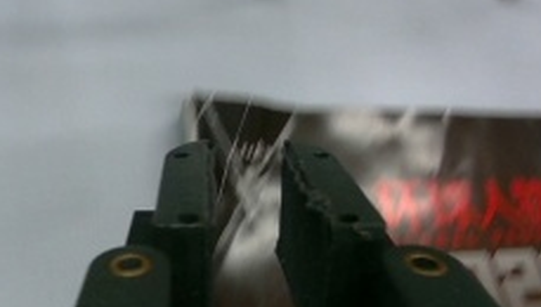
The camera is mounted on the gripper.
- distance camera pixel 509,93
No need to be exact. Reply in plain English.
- Close to 24 cm.
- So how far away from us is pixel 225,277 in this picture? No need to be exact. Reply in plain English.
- About 15 cm.
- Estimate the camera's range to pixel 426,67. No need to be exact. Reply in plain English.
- About 23 cm from the camera.
